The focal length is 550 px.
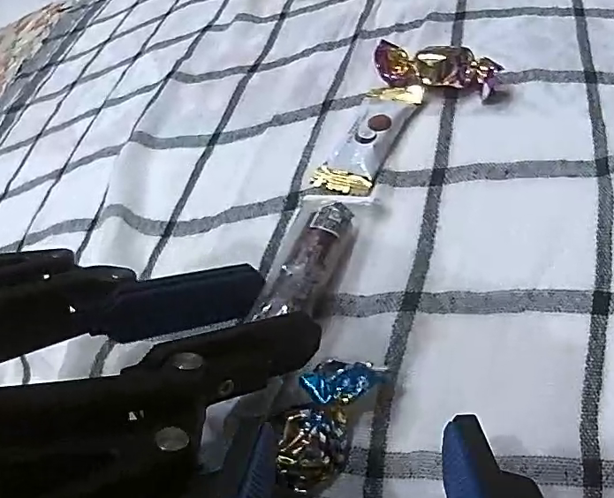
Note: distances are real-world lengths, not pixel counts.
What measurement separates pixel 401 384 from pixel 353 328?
0.03 meters

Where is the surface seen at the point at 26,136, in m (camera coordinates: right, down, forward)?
(-0.213, -0.087, 0.367)

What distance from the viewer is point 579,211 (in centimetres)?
16.7

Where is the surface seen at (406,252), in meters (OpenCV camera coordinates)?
(0.034, 0.001, 0.184)

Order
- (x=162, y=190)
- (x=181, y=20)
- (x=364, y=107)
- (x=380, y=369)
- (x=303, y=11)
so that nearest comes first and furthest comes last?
(x=380, y=369), (x=364, y=107), (x=162, y=190), (x=303, y=11), (x=181, y=20)

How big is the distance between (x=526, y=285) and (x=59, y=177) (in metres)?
0.27

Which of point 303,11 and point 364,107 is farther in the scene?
point 303,11

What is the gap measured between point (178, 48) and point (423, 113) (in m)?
0.20

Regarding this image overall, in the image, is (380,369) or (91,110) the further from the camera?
(91,110)

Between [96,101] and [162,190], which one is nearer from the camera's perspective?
[162,190]

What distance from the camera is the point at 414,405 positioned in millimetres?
152

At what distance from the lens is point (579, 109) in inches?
7.54

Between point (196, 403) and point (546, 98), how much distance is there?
6.92 inches

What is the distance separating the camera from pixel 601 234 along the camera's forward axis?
159 mm

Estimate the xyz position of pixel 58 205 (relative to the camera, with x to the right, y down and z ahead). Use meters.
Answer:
(-0.143, -0.026, 0.289)

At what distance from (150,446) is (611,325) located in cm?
12.9

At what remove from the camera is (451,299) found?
6.59 inches

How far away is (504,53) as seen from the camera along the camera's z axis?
224mm

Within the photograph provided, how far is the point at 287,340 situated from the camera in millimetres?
154

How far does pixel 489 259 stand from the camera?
0.558 ft

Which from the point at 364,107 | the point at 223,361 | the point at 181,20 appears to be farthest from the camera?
the point at 181,20

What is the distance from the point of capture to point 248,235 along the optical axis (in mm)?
216

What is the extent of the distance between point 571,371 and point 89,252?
21.6 centimetres
